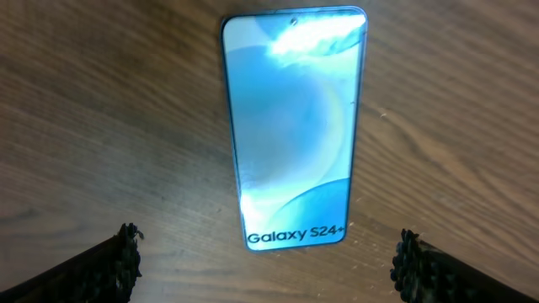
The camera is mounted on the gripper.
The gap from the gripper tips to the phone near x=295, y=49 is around 0.100 metres.
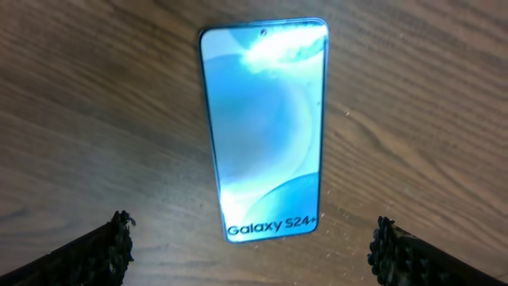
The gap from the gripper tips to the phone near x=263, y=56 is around 0.101 metres.
